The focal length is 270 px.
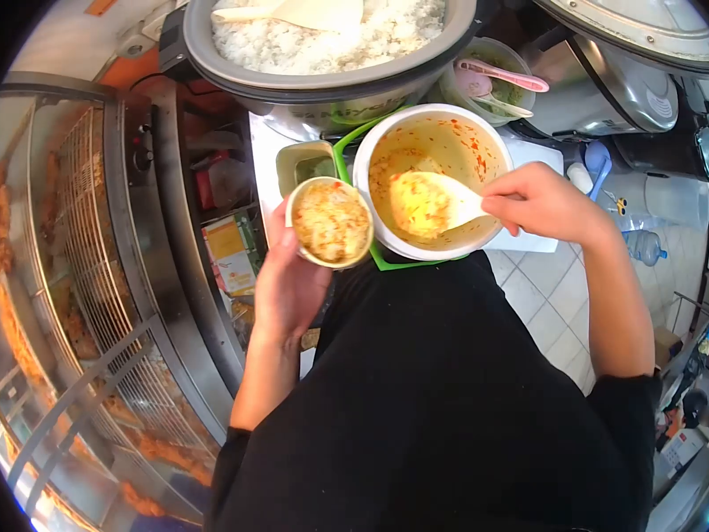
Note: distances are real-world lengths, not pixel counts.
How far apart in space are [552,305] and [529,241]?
4.510 feet

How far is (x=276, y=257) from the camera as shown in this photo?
0.237 m

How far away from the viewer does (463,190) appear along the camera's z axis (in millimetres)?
278

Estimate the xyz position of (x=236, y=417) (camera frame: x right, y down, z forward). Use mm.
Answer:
(-183, 224, 337)

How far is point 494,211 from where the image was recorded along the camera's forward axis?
25.0cm

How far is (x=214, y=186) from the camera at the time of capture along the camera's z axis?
44.12 inches

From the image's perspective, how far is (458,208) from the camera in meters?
0.285

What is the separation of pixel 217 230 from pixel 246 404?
1.022 metres

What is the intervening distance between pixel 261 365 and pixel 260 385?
0.035 metres

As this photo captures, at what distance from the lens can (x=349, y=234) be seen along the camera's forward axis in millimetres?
270

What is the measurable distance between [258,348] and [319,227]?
15.6 cm

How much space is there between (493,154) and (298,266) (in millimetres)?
310

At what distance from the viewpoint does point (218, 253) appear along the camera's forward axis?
117.7 centimetres

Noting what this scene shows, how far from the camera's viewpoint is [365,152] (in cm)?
32.0

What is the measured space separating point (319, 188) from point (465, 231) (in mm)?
234

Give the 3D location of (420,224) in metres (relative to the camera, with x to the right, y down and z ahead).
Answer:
(0.073, -0.046, 0.293)

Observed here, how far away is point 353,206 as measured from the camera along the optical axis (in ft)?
0.926

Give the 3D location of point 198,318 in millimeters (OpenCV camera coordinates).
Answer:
(-409, 131, 621)
